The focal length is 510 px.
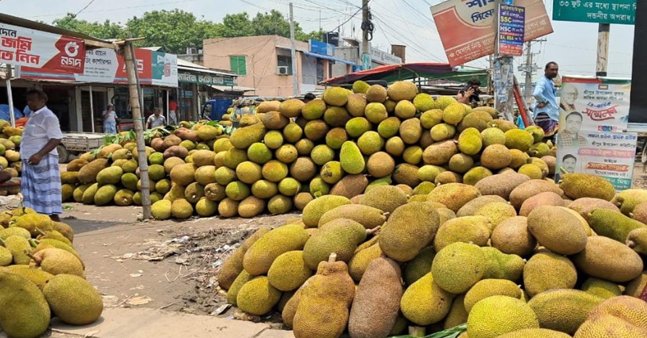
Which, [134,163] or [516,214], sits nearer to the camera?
[516,214]

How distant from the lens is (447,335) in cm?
275

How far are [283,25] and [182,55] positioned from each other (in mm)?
32637

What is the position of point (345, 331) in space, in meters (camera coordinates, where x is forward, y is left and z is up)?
(3.16, -0.14, -1.00)

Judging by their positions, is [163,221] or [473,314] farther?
[163,221]

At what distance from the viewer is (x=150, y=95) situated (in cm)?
2308

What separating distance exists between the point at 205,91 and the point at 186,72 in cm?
578

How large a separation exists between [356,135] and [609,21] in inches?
118

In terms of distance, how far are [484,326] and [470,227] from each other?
88 centimetres

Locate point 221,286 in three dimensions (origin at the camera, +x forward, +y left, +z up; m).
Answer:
(4.25, 0.84, -0.97)

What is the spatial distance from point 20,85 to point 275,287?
1739 cm

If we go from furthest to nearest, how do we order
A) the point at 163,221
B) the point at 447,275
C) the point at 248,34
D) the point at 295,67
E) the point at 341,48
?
the point at 248,34 → the point at 341,48 → the point at 295,67 → the point at 163,221 → the point at 447,275

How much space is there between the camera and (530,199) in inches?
141

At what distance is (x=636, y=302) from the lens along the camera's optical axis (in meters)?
2.23

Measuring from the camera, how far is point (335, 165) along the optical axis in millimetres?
6391

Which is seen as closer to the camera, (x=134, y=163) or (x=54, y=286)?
(x=54, y=286)

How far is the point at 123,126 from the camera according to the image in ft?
68.7

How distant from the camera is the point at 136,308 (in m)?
4.02

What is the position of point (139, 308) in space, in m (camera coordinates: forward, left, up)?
(4.01, 1.44, -1.09)

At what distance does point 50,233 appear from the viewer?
13.6 feet

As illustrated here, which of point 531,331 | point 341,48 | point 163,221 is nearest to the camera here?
point 531,331

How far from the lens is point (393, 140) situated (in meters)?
6.26

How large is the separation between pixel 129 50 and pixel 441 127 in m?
4.49
